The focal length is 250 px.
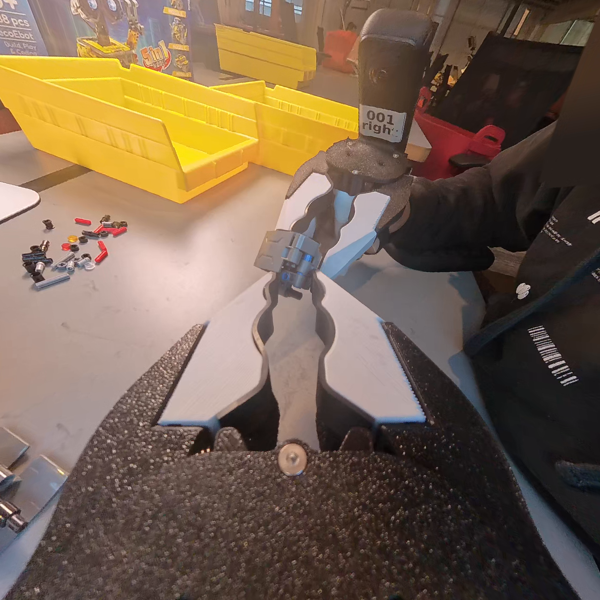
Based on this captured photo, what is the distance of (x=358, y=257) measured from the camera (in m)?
0.188

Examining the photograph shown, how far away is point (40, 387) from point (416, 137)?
2.722ft

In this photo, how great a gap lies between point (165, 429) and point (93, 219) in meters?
0.345

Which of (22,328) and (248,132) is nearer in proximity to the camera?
(22,328)

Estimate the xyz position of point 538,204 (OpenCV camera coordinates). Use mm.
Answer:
(253, -101, 268)

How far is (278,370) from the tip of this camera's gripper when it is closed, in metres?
0.095

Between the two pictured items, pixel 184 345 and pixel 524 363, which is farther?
pixel 524 363

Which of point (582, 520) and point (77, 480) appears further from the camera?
point (582, 520)

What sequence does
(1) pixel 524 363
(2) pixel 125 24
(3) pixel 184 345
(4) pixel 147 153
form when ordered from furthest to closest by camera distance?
(2) pixel 125 24 → (4) pixel 147 153 → (1) pixel 524 363 → (3) pixel 184 345

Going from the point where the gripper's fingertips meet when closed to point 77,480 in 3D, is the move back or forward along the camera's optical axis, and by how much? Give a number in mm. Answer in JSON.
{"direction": "back", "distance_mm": 101}

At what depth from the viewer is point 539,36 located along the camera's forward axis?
4141 millimetres

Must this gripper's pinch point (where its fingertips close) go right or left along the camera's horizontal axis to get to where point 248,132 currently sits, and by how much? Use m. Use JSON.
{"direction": "left", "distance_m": 0.091}

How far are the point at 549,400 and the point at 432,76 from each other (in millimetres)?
4659

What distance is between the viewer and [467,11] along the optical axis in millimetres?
3947

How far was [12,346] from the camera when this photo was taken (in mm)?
185

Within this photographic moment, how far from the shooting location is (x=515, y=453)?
0.186m

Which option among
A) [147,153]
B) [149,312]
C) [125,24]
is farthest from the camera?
[125,24]

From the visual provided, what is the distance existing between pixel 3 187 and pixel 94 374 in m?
0.306

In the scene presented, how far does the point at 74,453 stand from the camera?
15.0 cm

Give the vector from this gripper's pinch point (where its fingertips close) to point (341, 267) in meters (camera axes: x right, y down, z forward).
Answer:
(0.029, -0.009, 0.026)

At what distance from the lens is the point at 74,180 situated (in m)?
0.348

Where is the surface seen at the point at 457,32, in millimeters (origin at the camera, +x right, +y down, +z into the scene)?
(2547, -4341, 4083)

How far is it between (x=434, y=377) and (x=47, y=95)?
0.495 m

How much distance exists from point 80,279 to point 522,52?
1.536 meters

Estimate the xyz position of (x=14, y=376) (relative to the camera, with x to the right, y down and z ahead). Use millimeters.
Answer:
(-196, 53, 172)

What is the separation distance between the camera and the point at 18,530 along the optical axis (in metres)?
0.119

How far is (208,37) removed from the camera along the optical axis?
2.483 ft
